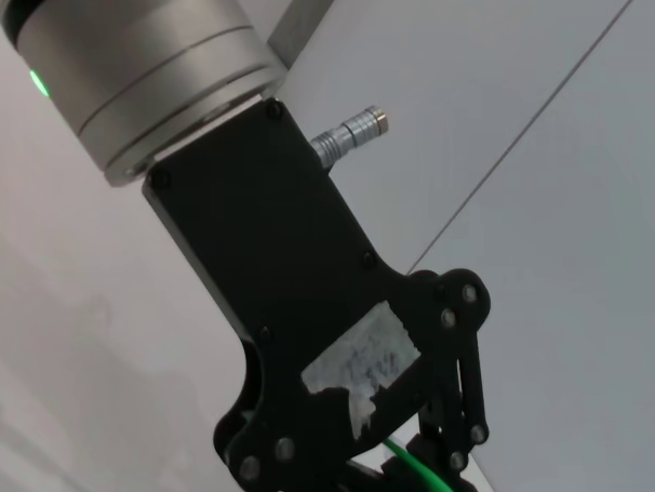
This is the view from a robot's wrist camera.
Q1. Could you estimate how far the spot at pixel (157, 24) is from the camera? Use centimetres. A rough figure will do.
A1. It's about 12 centimetres away.

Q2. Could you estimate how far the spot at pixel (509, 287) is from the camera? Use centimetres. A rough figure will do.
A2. It's about 53 centimetres away.

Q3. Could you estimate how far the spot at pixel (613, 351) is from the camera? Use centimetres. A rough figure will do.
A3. It's about 44 centimetres away.

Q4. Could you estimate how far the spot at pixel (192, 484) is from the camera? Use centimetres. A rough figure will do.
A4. It's about 23 centimetres away.

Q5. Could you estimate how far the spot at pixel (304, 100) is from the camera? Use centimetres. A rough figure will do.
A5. It's about 88 centimetres away.

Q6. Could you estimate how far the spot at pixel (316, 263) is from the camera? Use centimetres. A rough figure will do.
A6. It's about 14 centimetres away.

